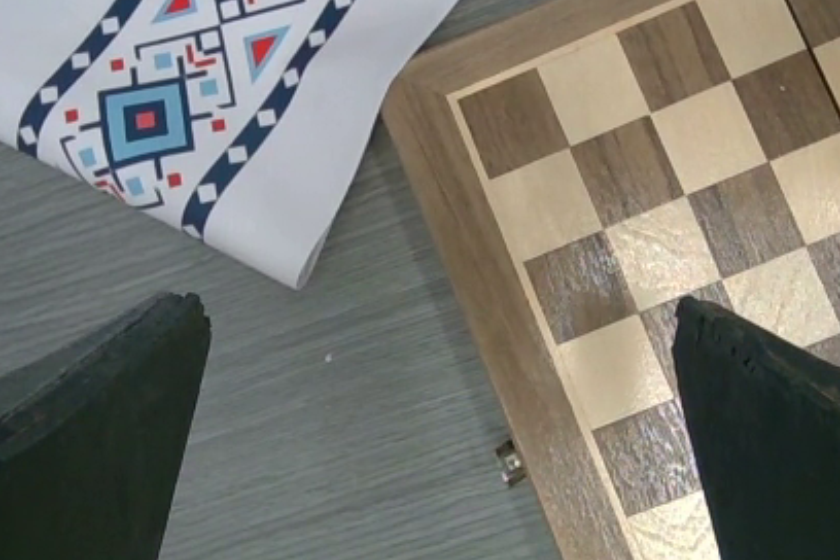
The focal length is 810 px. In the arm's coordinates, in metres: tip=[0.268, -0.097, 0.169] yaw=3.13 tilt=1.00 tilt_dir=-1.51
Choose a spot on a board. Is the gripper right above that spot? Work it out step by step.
Board: at (828, 122)
Where the gripper would land: (485, 313)
Offset right in the picture ≈ 0.115 m
Offset up in the picture ≈ 0.063 m
Picture right, in the arm's axes = (cos(yaw), sin(yaw)) = (cos(3.13), sin(3.13)) = (-1.000, 0.012)
Picture up, in the arm's axes = (-sin(yaw), cos(yaw)) = (-0.012, -1.000)
Move = offset right × picture right + offset up × picture up = 0.115 × (-1.000, 0.012) + 0.063 × (-0.012, -1.000) = (-0.116, -0.062) m
New position = tip + move = (0.268, -0.097) + (-0.116, -0.062) = (0.152, -0.159) m
Length of the move = √((-0.116)² + (-0.062)²) = 0.132 m
Lined up (within 0.02 m)? 0.132 ≥ 0.02, so no
